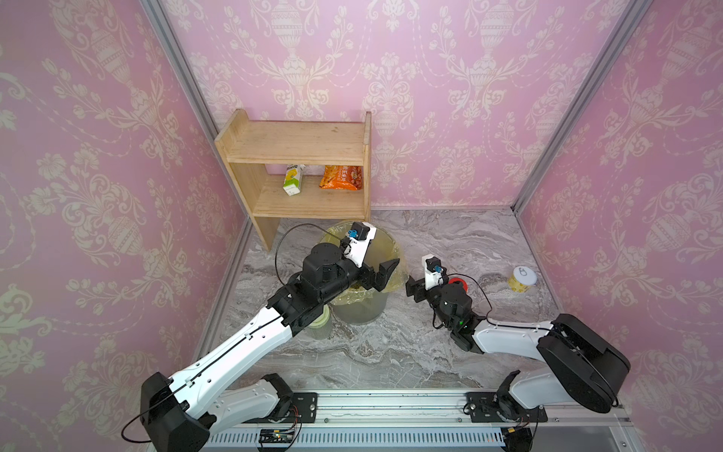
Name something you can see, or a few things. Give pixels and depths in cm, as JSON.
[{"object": "green-lidded clear jar", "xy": [321, 328], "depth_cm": 76.3}, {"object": "mesh trash bin", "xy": [359, 303], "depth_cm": 67.6}, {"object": "wooden two-tier shelf", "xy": [262, 195], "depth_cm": 97.9}, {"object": "green white carton box", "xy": [292, 185], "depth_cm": 94.1}]
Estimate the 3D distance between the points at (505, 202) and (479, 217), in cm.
16.5
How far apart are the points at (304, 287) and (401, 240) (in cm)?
64.0
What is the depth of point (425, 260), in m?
0.727
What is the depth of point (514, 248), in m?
1.100
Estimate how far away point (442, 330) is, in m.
0.890
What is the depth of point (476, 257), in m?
1.069
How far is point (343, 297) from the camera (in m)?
0.679
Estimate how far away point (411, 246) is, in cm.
110.3
